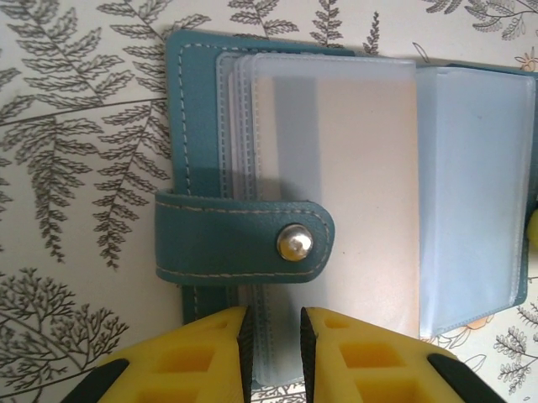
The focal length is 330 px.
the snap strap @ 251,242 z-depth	7.9cm
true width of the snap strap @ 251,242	2.1cm
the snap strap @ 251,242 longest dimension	4.4cm
